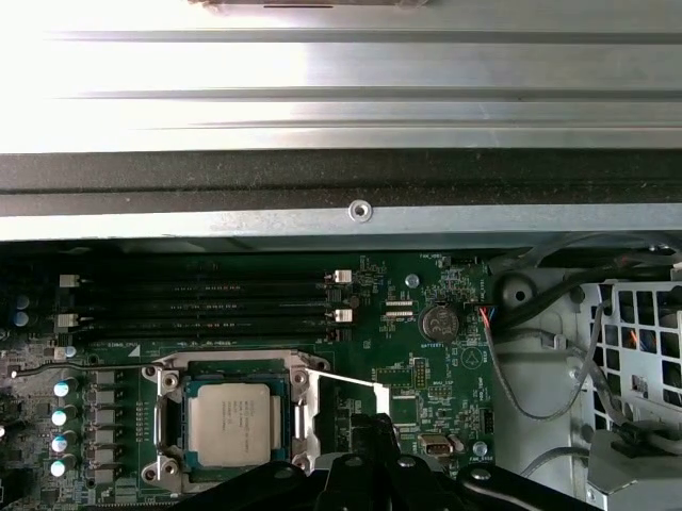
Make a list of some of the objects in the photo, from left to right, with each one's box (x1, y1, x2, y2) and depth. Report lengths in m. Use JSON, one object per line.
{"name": "green computer motherboard", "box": [0, 252, 494, 510], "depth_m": 0.231}
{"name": "silver capacitor", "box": [13, 311, 31, 328], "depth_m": 0.223}
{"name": "silver capacitor", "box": [50, 455, 77, 478], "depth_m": 0.219}
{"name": "silver capacitor", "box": [51, 430, 78, 454], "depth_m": 0.219}
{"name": "silver capacitor", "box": [51, 405, 78, 426], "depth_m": 0.220}
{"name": "silver capacitor", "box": [53, 377, 79, 398], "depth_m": 0.224}
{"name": "black RAM slot", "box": [68, 299, 331, 318], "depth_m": 0.234}
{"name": "black RAM slot", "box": [75, 281, 326, 302], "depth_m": 0.235}
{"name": "black RAM slot", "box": [77, 317, 337, 337], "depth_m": 0.233}
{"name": "black RAM slot", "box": [80, 266, 327, 286], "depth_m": 0.236}
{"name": "metal CPU socket bracket", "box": [142, 350, 334, 494], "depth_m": 0.222}
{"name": "gray cable", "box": [484, 300, 610, 422], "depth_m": 0.215}
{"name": "gray cable", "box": [520, 447, 589, 478], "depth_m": 0.248}
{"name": "white perforated fan grille", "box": [579, 282, 682, 429], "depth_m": 0.209}

